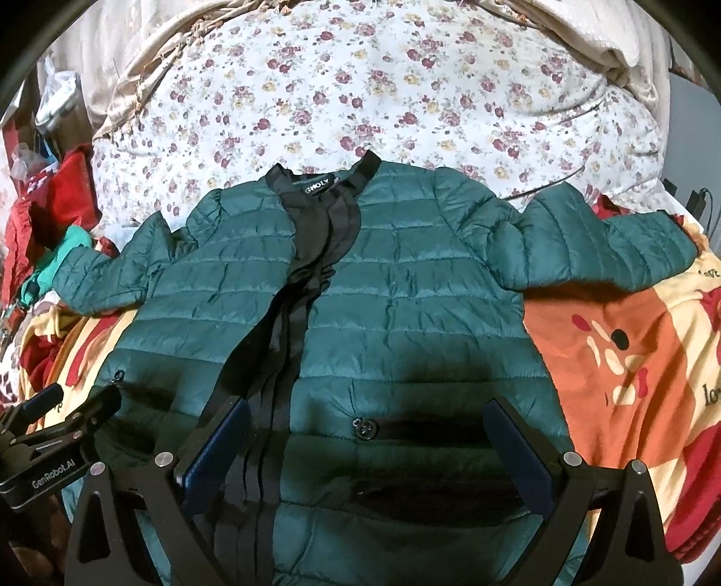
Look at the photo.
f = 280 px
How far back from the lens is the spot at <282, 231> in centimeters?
33.9cm.
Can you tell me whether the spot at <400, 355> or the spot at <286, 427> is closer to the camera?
The spot at <286, 427>.
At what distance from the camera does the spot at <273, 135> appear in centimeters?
39.2cm.
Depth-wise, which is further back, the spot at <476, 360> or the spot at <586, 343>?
The spot at <586, 343>.
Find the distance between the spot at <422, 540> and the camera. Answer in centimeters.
11.3cm.
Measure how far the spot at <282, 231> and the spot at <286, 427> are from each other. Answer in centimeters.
25.7cm.
